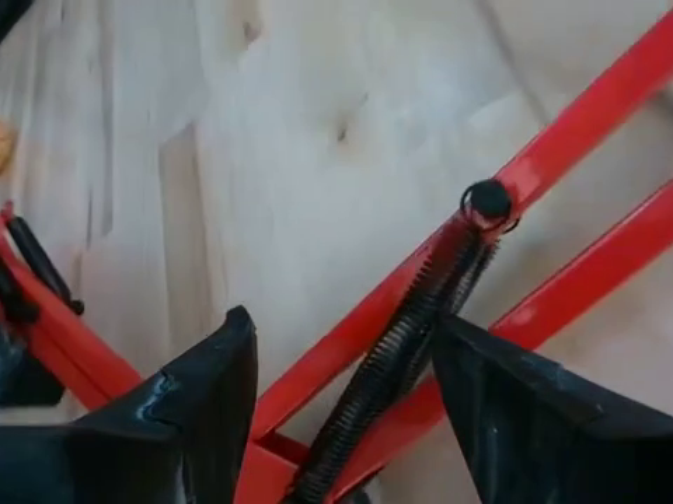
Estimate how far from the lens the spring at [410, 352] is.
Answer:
10.8 cm.
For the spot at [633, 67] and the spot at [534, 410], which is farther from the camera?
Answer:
The spot at [633, 67].
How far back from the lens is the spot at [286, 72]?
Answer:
21.8 cm.
